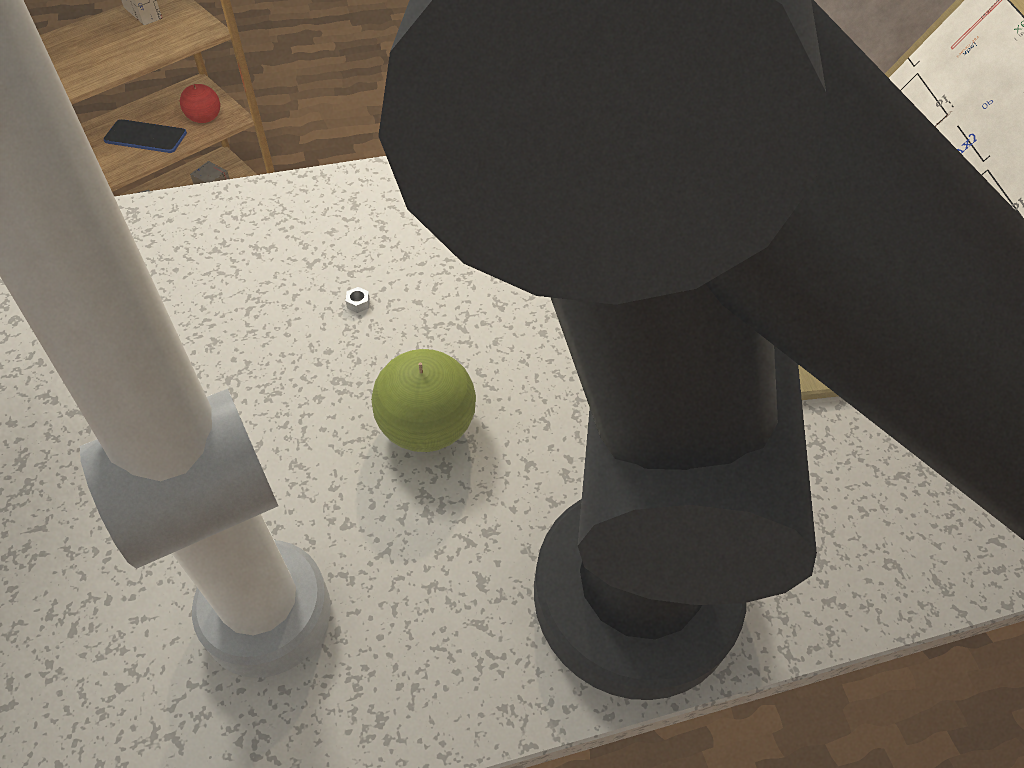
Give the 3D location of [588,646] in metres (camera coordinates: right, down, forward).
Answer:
(0.049, 0.167, 0.518)

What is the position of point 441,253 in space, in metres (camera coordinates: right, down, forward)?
(-0.066, -0.123, 0.765)

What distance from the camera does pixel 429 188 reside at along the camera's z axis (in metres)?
0.217

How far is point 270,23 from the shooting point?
2.355 m

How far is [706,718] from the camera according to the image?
1.272 meters

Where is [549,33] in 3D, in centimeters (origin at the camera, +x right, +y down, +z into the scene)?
(0.8, -7.6, 17.7)

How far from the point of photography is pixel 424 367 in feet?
1.954

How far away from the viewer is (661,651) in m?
0.518

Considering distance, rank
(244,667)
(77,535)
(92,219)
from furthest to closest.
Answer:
1. (77,535)
2. (244,667)
3. (92,219)

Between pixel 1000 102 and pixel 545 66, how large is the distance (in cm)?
68.8

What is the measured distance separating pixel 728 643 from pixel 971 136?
1.676 feet

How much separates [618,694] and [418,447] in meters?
0.221

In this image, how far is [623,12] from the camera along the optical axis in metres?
0.171

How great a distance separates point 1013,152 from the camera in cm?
68.6

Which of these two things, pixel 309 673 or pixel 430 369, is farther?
pixel 430 369

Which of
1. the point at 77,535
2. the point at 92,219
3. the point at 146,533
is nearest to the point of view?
the point at 92,219

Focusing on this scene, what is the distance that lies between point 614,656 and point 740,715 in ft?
2.908

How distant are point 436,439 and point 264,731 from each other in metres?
0.222

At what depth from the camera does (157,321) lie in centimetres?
33.8

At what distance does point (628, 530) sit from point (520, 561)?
0.779 ft

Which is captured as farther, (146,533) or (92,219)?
(146,533)

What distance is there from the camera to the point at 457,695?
532 mm

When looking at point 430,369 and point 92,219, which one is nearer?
point 92,219
